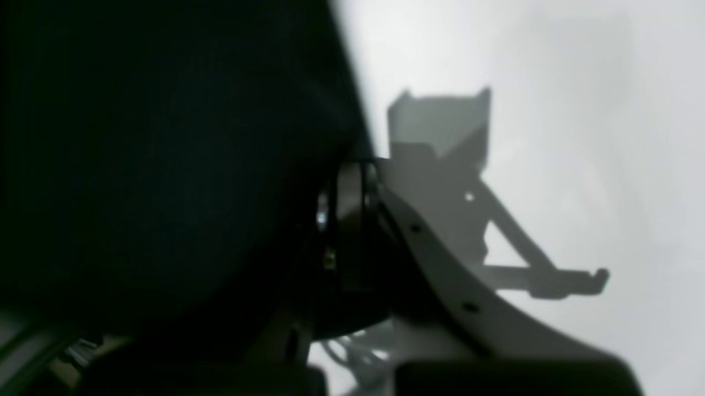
Q1. How far back from the lens is pixel (622, 345)? No need to be exact.
A1. The camera is 128 mm from pixel (622, 345).

Q2. How far back from the lens is pixel (392, 114)? No need to be exact.
A2. The camera is 112 mm from pixel (392, 114).

Q3. Tell me the distance between pixel (622, 345) and pixel (392, 114). No need to be exact.
A3. approx 139 mm

